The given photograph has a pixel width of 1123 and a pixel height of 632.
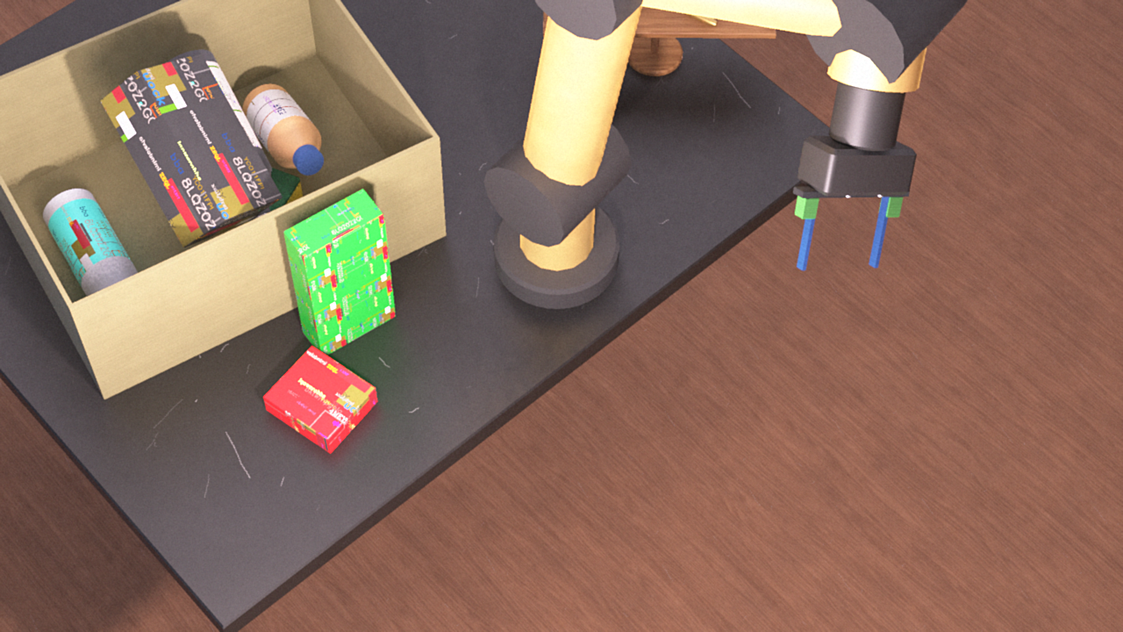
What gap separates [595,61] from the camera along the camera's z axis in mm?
1637

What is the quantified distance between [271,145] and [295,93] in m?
0.150

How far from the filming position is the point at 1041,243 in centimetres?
281.7

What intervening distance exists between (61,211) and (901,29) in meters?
0.920

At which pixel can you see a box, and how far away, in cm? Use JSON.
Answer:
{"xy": [190, 148], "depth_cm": 182.3}

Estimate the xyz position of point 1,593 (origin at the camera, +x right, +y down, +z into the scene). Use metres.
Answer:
(-0.748, 0.371, 2.485)

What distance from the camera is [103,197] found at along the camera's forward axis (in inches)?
80.05

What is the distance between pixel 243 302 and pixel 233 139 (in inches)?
6.57

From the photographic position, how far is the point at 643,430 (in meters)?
2.633

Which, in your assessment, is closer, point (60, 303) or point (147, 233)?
point (60, 303)

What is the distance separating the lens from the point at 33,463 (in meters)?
2.591

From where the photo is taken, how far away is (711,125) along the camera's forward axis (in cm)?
210.3

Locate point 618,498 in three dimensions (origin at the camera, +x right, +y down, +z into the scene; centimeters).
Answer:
(7.9, 25.2, 257.4)

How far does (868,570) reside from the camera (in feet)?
8.267

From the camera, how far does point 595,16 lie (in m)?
1.541

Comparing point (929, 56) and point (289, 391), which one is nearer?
point (289, 391)

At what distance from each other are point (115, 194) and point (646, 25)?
61.3 cm

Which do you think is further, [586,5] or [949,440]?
[949,440]
